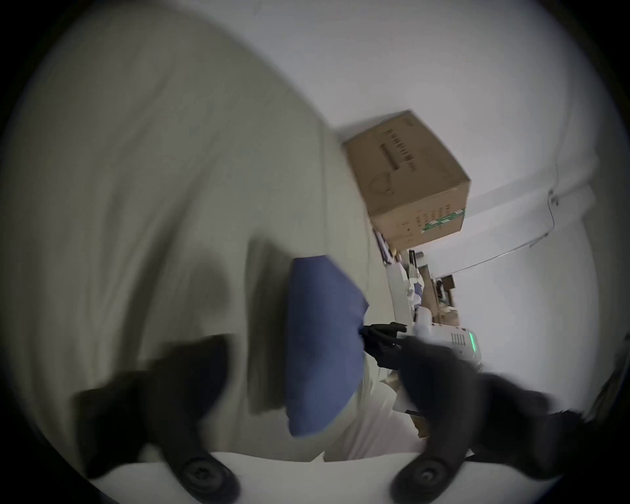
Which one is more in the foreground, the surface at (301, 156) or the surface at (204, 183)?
surface at (204, 183)

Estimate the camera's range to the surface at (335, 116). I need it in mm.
861

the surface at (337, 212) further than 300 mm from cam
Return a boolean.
True

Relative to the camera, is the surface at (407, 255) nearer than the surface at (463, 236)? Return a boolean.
True

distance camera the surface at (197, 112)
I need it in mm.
139

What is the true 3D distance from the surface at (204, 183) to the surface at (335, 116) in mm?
1030

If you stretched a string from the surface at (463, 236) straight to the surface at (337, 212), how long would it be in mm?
2789

